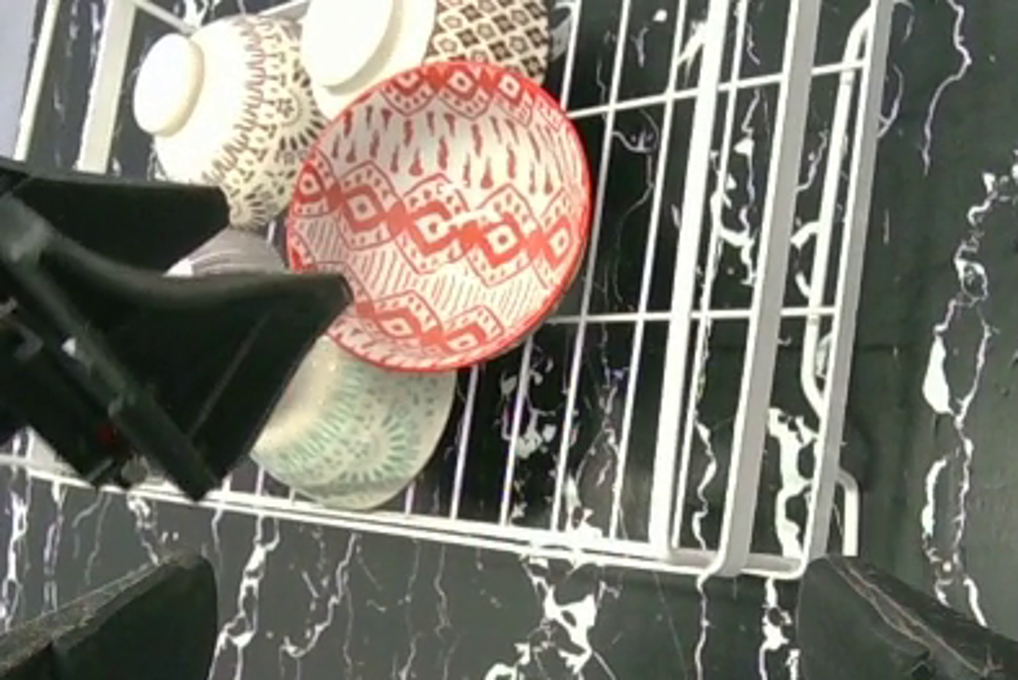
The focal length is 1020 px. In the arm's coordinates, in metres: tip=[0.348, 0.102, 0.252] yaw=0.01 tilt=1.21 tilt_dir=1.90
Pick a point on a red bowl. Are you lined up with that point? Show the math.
Red bowl: at (443, 192)
Spot straight below the gripper: (974, 631)
Gap right in the image: about -0.175 m
Gap up in the image: about 0.180 m
Image right, in the arm's axes = (cos(yaw), sin(yaw)) = (cos(0.01), sin(0.01)) = (1.000, 0.010)
Image up, in the arm's axes = (-sin(yaw), cos(yaw)) = (-0.010, 1.000)
Move = gap right * image right + gap up * image up = -0.175 * (1.000, 0.010) + 0.180 * (-0.010, 1.000) = (-0.177, 0.178) m
Goal = tip + move = (0.348, 0.102) + (-0.177, 0.178) = (0.171, 0.280) m
Length of the move = sqrt((-0.177)^2 + 0.178^2) = 0.251 m
Lined up (within 0.02 m)? 0.251 >= 0.02, so no
